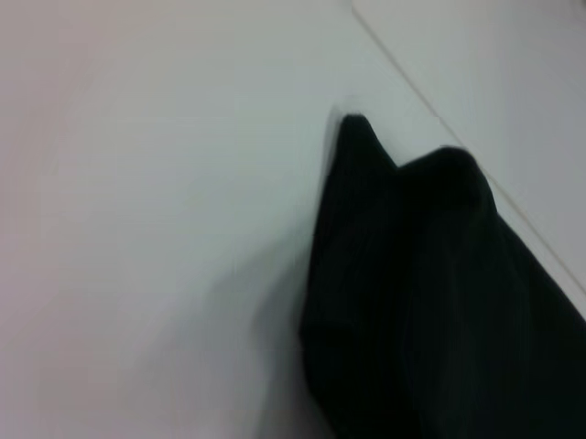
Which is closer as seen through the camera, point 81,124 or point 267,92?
point 81,124

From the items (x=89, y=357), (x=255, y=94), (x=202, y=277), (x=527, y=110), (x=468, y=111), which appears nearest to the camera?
(x=89, y=357)

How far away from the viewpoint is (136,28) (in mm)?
212

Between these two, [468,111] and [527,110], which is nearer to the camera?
[468,111]

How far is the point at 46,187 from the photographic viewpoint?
17.0 centimetres

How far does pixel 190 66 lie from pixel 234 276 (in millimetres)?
88

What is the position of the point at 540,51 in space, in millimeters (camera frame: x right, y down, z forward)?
(274, -185, 608)

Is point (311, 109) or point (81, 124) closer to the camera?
point (81, 124)

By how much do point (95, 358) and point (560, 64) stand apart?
65.6 cm

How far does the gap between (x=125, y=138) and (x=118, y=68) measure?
1.07 inches

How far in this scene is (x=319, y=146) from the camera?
274 mm

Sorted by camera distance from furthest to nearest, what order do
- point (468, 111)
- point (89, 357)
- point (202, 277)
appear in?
point (468, 111) → point (202, 277) → point (89, 357)

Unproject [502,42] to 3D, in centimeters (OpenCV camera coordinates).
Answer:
(20.0, -16.8, 52.2)

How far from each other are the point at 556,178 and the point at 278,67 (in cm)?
35.7

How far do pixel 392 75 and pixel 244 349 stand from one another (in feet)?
0.71

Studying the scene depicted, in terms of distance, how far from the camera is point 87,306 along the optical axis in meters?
0.17

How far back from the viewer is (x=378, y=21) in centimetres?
35.6

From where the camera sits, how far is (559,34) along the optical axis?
69.1cm

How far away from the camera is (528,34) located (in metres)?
0.59

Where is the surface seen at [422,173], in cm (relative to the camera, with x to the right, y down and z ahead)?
(7.5, -2.7, 30.7)

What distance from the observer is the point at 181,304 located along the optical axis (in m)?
0.19

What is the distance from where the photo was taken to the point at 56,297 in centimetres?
16.1

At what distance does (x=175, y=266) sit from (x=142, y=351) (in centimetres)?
3.2
